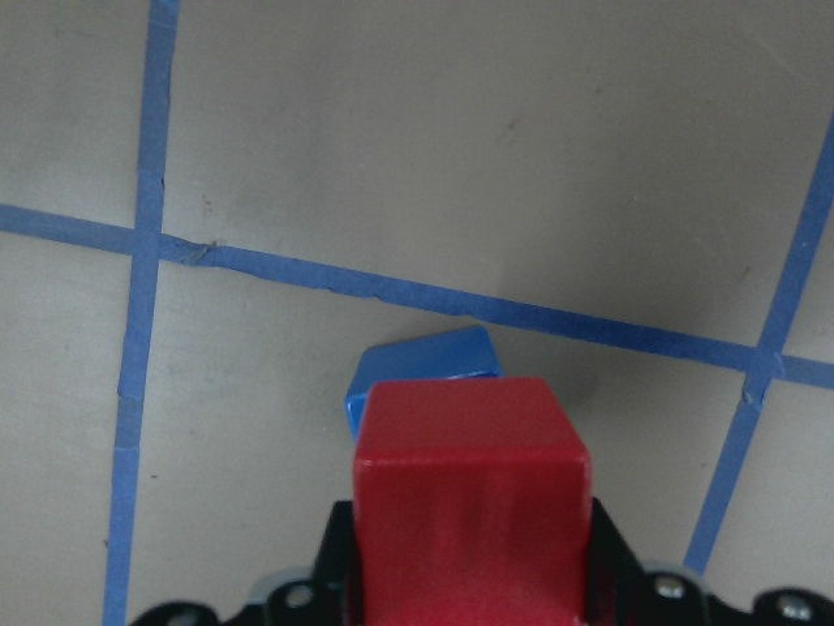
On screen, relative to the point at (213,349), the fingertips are lower.
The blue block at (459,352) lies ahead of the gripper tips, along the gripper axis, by 4.8 cm.
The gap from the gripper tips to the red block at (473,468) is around 3.8 cm.
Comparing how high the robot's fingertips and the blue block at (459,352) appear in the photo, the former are lower.
